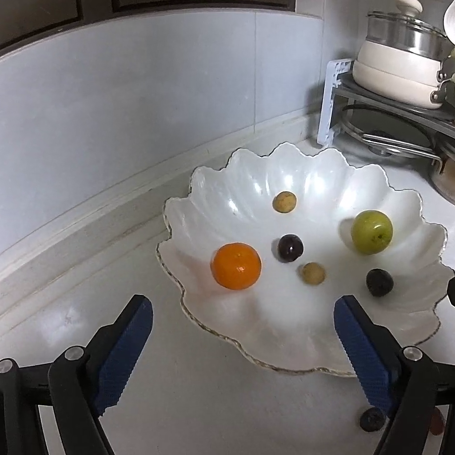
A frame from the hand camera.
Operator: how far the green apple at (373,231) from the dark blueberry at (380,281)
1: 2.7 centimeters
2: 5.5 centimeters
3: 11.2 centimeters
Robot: 2
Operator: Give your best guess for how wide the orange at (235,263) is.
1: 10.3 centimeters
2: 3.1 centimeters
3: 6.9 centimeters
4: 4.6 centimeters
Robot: 4
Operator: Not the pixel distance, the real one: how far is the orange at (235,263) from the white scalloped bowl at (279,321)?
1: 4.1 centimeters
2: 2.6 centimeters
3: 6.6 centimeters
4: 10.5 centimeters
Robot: 3
